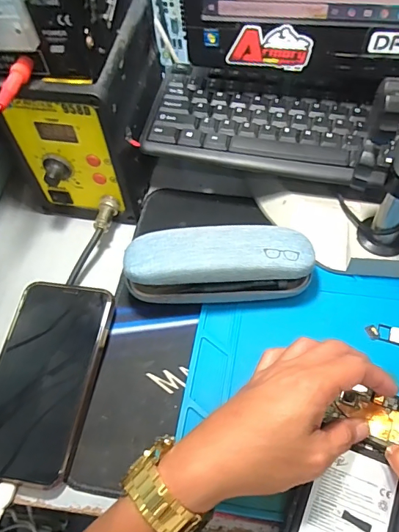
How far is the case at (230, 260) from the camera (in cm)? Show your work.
Edges: (122, 268), (315, 261)
True size ~ 16.5 cm
Size in the image = sqrt((315 - 122)**2 + (268 - 261)**2) = 193 px
Focal length ~ 410 px
Distance = focal length * true size / size in the image = 410 * 16.5 / 193 = 35.1 cm
